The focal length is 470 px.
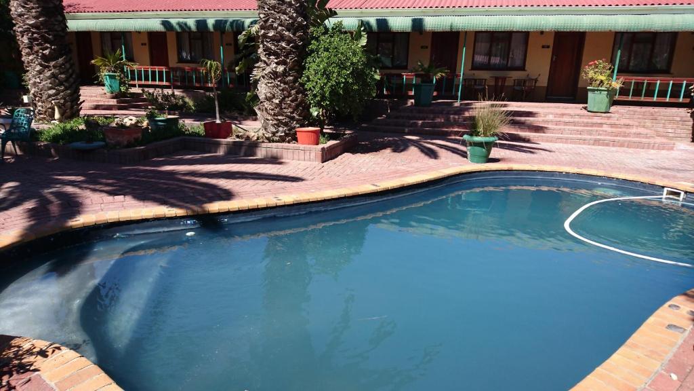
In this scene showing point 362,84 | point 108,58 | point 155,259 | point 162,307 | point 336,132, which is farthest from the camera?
point 108,58

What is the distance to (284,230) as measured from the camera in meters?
7.52

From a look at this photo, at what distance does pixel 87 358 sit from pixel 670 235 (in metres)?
8.40

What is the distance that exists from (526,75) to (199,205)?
15955mm

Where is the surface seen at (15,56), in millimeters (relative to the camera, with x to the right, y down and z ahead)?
(-14572, -6088, 20719)

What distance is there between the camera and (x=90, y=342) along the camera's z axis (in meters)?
4.61

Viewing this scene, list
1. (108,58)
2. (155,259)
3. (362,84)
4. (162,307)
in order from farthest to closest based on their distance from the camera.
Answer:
(108,58)
(362,84)
(155,259)
(162,307)

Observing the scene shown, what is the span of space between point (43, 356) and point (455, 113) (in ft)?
47.0

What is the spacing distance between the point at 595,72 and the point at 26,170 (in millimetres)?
16166

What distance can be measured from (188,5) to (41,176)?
14.9 m

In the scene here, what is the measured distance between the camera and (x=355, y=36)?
1355 cm

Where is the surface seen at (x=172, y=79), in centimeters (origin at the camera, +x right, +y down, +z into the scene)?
(-780, -519, 2108)

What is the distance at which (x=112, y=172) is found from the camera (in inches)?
358

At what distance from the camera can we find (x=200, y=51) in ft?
73.7

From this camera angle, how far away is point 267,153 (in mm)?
10977

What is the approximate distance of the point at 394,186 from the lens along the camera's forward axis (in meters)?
8.85

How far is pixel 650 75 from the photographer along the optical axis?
17672 mm

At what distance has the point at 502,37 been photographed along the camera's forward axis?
62.5ft

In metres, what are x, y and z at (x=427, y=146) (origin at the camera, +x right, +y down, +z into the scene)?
(2.19, -1.34, 12.84)

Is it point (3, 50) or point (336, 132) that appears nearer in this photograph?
point (336, 132)

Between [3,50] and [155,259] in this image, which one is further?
[3,50]

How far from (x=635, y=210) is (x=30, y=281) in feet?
31.7

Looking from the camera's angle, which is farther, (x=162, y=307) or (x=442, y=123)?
(x=442, y=123)
